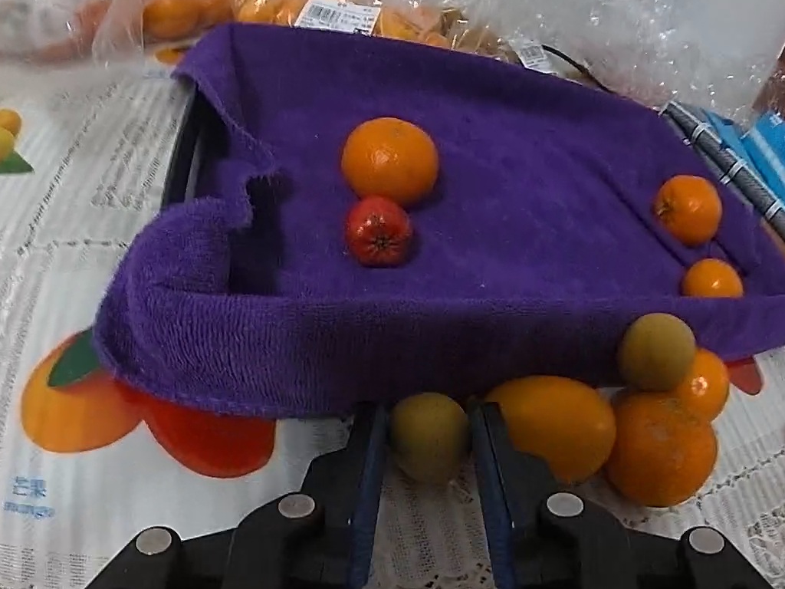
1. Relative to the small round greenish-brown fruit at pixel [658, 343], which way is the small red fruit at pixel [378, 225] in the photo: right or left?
left
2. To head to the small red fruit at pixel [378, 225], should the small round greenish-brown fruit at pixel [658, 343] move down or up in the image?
up
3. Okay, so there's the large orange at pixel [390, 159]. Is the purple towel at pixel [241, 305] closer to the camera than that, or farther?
closer
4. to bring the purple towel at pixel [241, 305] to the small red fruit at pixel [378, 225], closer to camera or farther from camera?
farther
